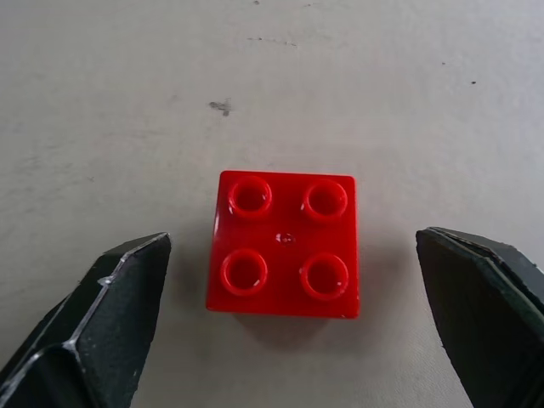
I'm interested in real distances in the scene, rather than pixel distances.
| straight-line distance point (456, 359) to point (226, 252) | 59 mm. |
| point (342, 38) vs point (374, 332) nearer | Point (374, 332). |
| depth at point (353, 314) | 74 mm. |
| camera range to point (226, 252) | 80 mm. |
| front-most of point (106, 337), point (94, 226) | Point (106, 337). |
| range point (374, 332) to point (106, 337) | 70 mm. |
